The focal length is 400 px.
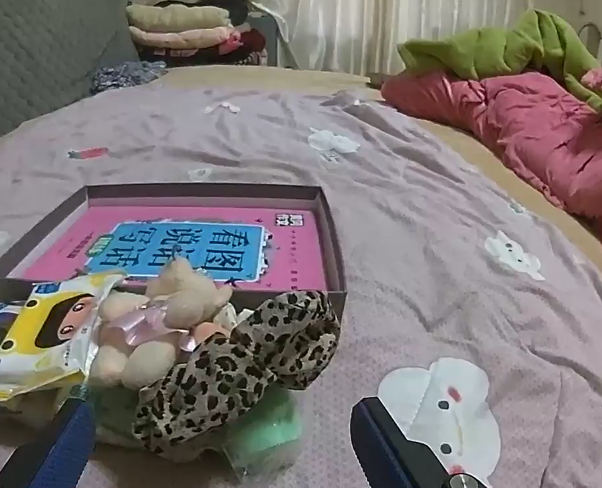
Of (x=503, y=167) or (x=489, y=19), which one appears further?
(x=489, y=19)

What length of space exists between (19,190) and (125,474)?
48.1 centimetres

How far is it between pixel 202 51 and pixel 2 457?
1.965m

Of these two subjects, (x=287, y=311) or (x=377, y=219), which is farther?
(x=377, y=219)

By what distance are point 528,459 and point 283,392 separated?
181 millimetres

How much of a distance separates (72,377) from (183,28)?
195.9 centimetres

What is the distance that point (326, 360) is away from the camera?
0.612 feet

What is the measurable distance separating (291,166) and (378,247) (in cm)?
21.1

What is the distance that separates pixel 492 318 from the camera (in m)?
0.332

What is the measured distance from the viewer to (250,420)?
0.187 m

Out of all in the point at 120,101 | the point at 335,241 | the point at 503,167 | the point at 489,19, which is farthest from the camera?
the point at 489,19

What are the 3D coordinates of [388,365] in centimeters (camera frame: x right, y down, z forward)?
(6.3, 8.2, 26.7)

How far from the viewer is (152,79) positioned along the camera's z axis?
4.674 feet

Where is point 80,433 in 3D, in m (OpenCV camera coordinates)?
(-0.059, 0.051, 0.088)

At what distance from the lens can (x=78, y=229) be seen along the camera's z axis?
0.407 m

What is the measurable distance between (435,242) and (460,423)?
242 millimetres

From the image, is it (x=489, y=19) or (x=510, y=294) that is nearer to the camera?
(x=510, y=294)

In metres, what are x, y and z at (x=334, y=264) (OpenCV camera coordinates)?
(0.028, 0.017, 0.338)

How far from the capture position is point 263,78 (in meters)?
1.389

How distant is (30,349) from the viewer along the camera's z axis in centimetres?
18.7

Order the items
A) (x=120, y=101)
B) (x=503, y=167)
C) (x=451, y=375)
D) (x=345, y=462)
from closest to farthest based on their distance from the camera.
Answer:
(x=345, y=462), (x=451, y=375), (x=503, y=167), (x=120, y=101)

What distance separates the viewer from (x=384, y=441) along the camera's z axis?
0.291ft

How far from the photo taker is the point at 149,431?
0.500 feet
